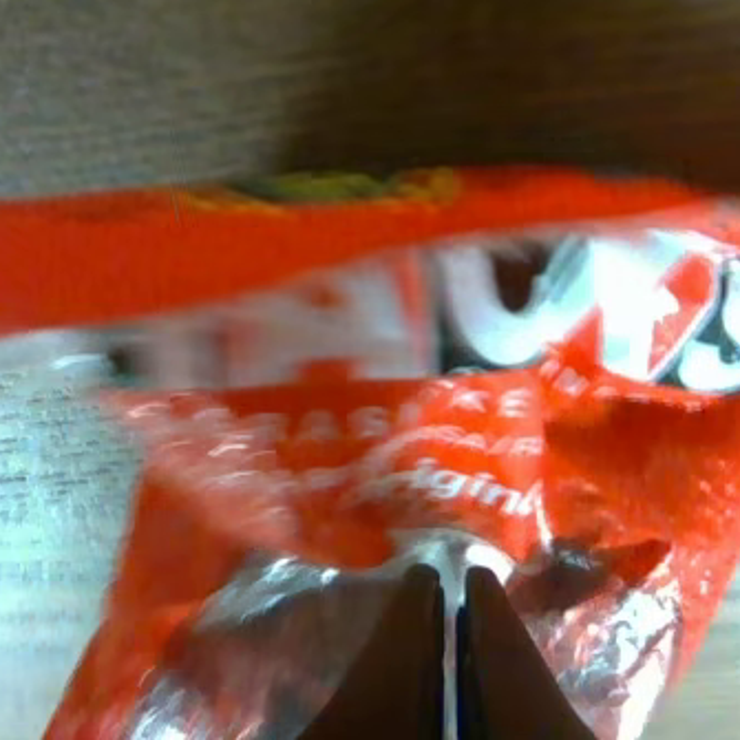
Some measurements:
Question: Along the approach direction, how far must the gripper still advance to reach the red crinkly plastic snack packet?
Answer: 0.4in or so.

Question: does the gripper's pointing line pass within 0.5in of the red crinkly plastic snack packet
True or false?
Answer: False

